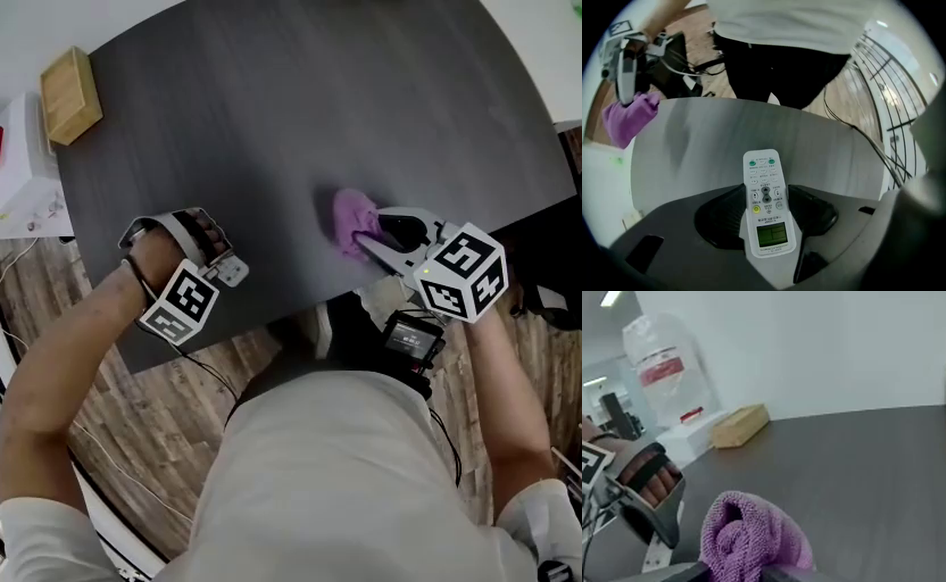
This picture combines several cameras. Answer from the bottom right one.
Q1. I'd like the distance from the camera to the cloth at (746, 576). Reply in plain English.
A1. The camera sees the cloth at (746, 576) at a depth of 0.088m.

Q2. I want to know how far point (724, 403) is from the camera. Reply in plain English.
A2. From the lens, point (724, 403) is about 0.921m away.

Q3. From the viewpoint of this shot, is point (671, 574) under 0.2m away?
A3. Yep.

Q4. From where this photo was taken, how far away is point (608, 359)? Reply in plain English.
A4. The picture puts point (608, 359) at a depth of 3.600m.

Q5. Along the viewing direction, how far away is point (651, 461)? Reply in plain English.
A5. The distance between the camera and point (651, 461) comes out to 0.272m.

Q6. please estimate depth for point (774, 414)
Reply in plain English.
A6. Relative to the camera, point (774, 414) sits at a depth of 0.836m.

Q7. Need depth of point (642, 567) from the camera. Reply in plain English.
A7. Relative to the camera, point (642, 567) sits at a depth of 0.270m.

